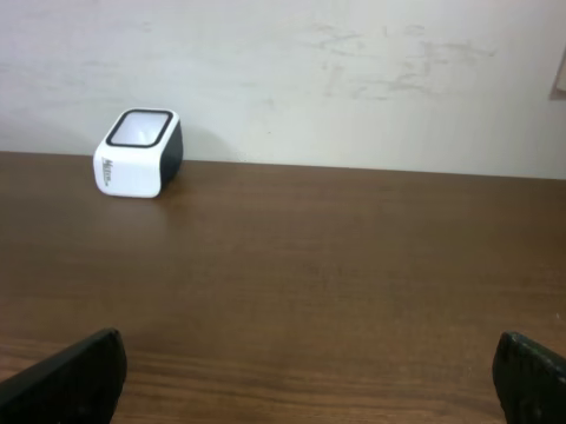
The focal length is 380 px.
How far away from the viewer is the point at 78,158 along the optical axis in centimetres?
65.3

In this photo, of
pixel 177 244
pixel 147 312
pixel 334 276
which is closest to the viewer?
pixel 147 312

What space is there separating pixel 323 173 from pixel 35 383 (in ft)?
1.825

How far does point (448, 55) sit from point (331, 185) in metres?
0.250

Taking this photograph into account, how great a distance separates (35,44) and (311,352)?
0.601 metres

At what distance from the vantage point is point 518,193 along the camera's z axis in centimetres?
55.4

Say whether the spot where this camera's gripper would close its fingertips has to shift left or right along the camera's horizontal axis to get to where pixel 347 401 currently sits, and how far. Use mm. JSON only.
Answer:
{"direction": "right", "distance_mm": 39}

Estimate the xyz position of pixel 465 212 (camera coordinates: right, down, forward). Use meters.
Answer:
(0.247, 0.001, 0.502)

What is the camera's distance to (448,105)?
0.563m

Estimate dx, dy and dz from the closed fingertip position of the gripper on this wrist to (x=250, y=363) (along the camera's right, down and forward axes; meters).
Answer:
(-0.030, 0.082, 0.201)

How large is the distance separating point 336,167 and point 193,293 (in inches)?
13.85

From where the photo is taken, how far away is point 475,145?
58.9 centimetres

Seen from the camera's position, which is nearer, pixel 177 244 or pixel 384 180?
pixel 177 244

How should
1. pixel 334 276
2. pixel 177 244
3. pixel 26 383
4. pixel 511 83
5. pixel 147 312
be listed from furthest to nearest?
pixel 511 83 > pixel 177 244 > pixel 334 276 > pixel 147 312 > pixel 26 383

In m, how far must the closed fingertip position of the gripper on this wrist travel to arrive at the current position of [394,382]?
0.219

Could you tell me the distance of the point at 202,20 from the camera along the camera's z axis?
0.544 metres

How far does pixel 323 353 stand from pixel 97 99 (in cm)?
53.7

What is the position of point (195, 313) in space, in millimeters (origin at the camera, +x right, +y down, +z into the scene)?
(-77, 90, 343)

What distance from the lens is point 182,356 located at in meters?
0.302

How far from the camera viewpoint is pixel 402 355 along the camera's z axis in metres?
0.299

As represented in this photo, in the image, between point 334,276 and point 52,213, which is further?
point 52,213

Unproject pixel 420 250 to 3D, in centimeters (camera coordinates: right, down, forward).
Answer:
(15.6, 4.3, 42.5)

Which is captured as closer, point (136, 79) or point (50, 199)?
point (50, 199)

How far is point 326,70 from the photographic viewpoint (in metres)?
0.559

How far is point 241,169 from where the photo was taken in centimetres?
62.2

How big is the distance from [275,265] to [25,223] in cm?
31.1

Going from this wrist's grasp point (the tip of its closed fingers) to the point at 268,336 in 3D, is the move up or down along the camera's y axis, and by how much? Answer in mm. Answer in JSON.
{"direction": "down", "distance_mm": 68}
